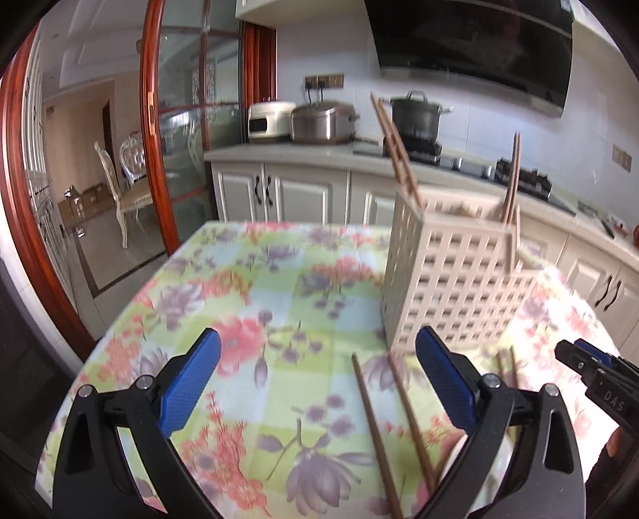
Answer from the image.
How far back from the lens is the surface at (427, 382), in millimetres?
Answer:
201 mm.
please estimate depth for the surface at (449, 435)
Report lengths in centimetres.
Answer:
15.0 cm.
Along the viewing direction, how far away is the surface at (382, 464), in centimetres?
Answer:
13.8 cm.
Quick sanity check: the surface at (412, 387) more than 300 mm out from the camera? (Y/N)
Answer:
N.
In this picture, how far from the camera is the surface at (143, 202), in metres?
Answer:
1.845 m.
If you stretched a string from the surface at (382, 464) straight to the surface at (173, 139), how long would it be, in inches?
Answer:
57.0 in.
